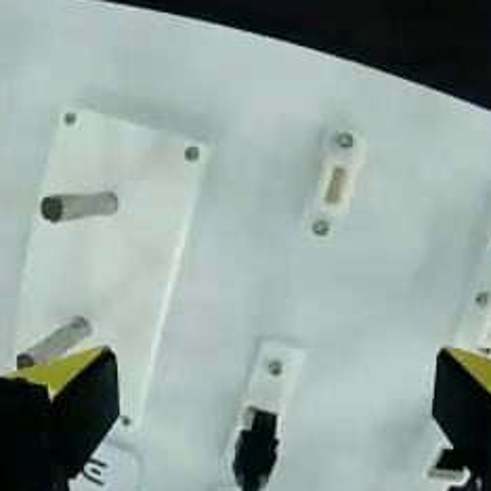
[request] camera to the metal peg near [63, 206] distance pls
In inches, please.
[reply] ~4.3 inches
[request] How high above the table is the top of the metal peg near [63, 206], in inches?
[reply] ~2.2 inches
